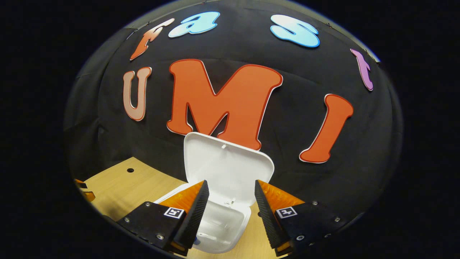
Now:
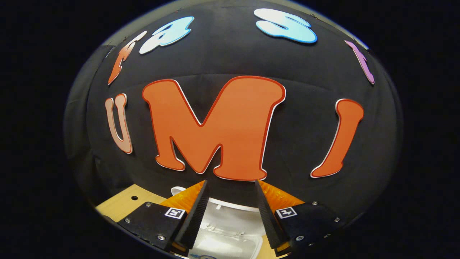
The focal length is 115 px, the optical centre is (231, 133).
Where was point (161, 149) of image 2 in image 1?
[175, 114]
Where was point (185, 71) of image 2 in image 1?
[209, 55]
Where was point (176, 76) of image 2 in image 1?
[201, 58]
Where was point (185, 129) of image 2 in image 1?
[201, 98]
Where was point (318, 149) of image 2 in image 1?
[306, 131]
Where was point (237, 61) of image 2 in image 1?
[250, 54]
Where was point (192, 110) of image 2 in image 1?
[210, 83]
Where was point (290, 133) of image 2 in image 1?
[283, 112]
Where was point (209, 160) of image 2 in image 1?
[216, 125]
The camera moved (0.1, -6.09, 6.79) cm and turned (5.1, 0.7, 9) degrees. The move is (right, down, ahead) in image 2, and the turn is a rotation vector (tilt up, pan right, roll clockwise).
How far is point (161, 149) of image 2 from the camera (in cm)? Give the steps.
Match in image 1: (175, 114)
Lens distortion: too large to triangulate
Depth by eye ≈ 29.1 cm
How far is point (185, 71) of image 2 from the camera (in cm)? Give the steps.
Match in image 1: (209, 55)
Lens distortion: too large to triangulate
Depth by eye ≈ 21.4 cm
